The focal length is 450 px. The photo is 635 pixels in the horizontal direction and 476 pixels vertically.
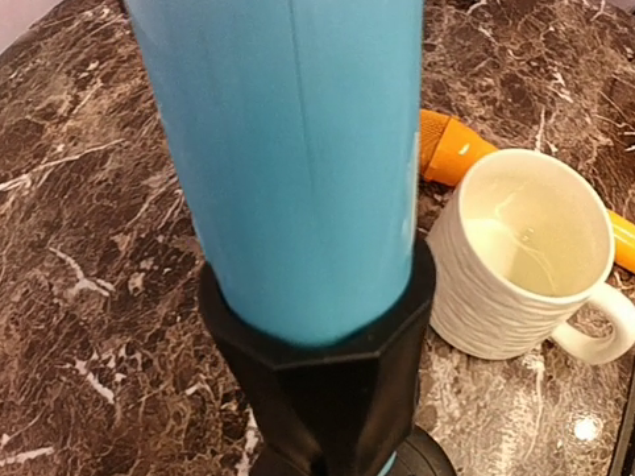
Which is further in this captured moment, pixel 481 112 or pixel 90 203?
pixel 481 112

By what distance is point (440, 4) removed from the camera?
442mm

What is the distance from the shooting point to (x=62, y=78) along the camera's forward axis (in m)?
0.391

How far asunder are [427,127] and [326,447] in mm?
257

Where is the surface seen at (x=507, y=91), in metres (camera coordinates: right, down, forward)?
(0.170, -0.134, 0.371)

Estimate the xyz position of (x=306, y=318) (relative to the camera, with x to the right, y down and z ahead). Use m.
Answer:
(-0.002, 0.011, 0.059)

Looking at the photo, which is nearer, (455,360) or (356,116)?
(356,116)

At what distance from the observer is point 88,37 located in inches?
16.72

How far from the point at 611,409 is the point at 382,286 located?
0.885ft

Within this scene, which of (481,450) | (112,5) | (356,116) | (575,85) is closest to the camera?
(356,116)

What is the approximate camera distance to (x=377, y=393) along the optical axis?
0.063 metres

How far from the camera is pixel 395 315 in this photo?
0.208 feet

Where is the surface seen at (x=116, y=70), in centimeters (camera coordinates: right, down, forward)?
(-19.5, -16.3, 39.1)

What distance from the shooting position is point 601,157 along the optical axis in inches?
13.18

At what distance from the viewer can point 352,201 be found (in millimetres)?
50

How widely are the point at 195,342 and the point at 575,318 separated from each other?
247mm

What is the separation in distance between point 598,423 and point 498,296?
13.4cm

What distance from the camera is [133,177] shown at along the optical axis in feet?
1.067

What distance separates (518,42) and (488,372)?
1.133 ft

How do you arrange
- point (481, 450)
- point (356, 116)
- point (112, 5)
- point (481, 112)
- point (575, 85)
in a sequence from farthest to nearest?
1. point (112, 5)
2. point (575, 85)
3. point (481, 112)
4. point (481, 450)
5. point (356, 116)

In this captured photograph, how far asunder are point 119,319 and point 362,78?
272 millimetres

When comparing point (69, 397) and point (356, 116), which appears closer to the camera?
point (356, 116)

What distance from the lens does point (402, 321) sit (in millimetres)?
63
